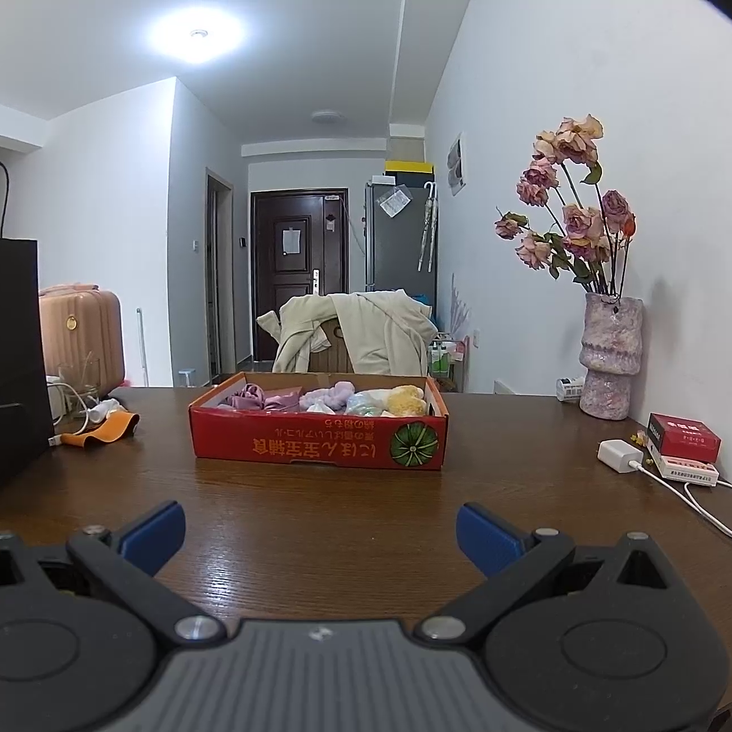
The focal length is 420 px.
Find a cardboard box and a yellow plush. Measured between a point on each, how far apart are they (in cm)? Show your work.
Cardboard box: at (413, 443), depth: about 48.9 cm
Yellow plush: at (406, 400), depth: about 61.7 cm
Difference across the image: about 5.7 cm
Depth difference = 61.7 - 48.9 = 12.8 cm
Straight-line distance = sqrt(difference across the image^2 + depth difference^2) = sqrt(5.7^2 + 12.8^2) = 14.0 cm
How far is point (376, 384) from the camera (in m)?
0.703
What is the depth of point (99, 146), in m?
2.499
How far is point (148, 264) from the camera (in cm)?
275.8
